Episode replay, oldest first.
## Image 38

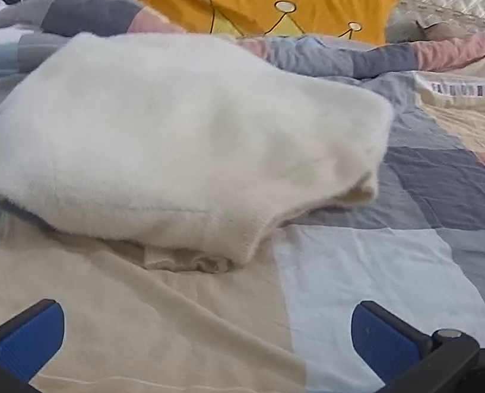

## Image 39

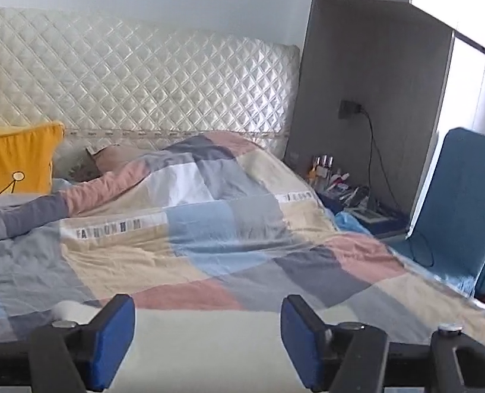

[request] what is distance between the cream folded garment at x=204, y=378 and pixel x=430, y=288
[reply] 693 millimeters.
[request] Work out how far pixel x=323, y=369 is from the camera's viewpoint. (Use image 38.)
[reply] 280 millimeters.
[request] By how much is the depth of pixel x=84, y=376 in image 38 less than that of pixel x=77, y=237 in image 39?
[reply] 670 millimeters.
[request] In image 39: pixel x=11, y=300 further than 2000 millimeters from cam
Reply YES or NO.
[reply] NO.
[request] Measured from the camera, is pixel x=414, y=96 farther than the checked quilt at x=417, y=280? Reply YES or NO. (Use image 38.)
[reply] YES.
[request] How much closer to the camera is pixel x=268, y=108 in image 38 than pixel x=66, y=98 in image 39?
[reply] 783 millimeters.
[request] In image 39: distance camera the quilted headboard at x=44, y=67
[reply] 1210 millimeters.
